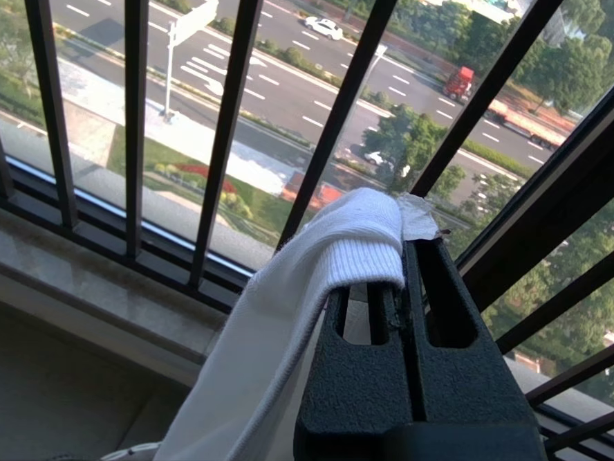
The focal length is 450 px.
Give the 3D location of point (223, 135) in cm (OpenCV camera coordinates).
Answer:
(-9.3, -10.6, 50.8)

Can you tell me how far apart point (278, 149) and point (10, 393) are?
68.0 cm

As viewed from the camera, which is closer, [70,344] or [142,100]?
[142,100]

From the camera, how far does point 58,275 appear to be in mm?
718

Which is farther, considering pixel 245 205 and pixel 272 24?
pixel 245 205

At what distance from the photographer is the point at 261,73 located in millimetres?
462

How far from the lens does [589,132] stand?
1.358 ft

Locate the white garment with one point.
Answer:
[320,251]

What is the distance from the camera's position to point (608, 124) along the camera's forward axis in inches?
15.39

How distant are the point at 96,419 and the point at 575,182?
2.806ft

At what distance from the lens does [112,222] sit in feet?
2.397

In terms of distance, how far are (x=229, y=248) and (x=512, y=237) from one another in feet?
1.313

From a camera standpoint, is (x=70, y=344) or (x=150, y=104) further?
(x=70, y=344)

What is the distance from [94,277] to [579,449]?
89.2cm

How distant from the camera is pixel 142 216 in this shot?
70.5 centimetres

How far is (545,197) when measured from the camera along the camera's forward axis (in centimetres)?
46.2

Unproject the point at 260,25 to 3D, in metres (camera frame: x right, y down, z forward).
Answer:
(-0.044, -0.194, 0.427)

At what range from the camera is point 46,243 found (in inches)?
29.14
